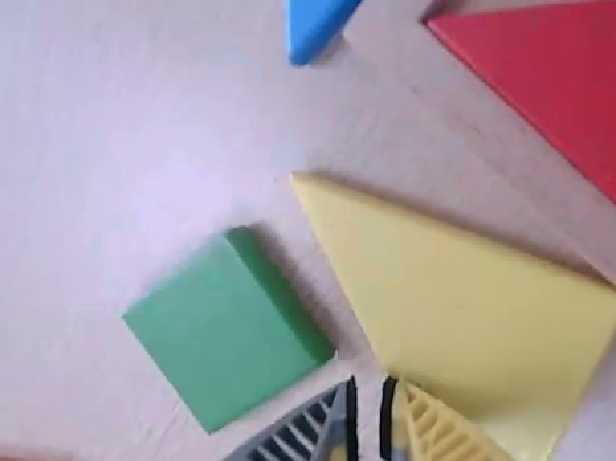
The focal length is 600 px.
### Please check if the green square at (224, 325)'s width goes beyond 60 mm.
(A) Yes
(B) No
B

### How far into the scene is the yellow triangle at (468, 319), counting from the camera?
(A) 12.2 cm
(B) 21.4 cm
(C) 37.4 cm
A

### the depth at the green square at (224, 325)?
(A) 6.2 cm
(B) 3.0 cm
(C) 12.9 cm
C

